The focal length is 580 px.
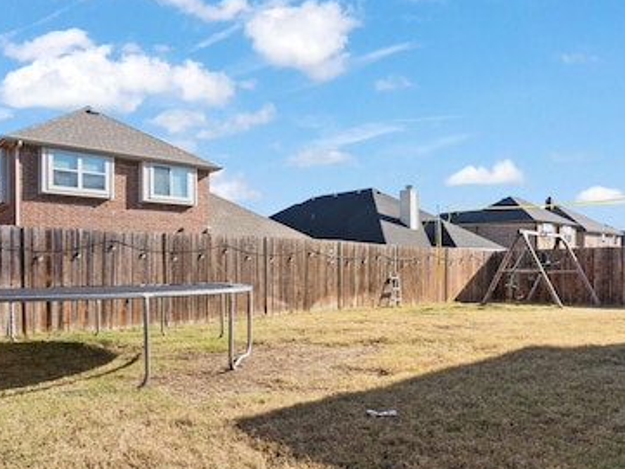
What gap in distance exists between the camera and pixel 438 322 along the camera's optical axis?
1012 cm

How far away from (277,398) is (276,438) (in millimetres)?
988

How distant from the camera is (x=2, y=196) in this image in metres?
15.4

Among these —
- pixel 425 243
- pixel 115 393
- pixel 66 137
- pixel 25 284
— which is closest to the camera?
pixel 115 393

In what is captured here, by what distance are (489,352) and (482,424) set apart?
3080 mm

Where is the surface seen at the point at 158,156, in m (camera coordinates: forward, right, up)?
(16.92, -4.52, 2.26)

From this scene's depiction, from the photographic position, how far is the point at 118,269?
941cm

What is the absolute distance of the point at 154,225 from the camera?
17103mm

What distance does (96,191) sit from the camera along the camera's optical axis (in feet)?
52.1

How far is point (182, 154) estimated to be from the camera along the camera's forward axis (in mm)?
17722

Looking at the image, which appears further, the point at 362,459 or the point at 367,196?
the point at 367,196

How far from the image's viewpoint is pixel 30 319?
8345 mm

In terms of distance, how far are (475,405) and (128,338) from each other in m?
5.34

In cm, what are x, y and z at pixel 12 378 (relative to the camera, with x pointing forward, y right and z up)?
(518, -272, -131)

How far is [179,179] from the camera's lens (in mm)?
17604

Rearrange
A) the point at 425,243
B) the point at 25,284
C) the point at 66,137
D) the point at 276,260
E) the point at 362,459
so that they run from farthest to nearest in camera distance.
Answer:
the point at 425,243
the point at 66,137
the point at 276,260
the point at 25,284
the point at 362,459

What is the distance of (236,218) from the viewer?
20983mm

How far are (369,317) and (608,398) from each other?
7184mm

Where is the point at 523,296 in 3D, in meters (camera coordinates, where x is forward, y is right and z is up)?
(17.25, 6.33, -1.89)

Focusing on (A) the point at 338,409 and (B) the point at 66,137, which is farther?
(B) the point at 66,137

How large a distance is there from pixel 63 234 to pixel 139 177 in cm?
830

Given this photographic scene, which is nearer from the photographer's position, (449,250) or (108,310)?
(108,310)

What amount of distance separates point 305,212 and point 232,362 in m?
24.8
